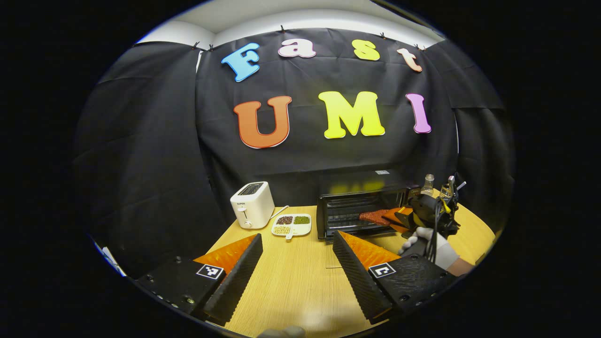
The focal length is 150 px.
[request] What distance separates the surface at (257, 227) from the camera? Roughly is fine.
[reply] 0.52 m
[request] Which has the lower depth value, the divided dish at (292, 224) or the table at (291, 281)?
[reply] the table
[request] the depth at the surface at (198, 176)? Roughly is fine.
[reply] 0.64 m
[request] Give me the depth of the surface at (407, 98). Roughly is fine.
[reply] 0.59 m
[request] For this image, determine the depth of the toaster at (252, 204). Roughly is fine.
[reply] 0.50 m
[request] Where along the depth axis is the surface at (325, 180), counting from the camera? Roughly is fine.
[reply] 0.52 m
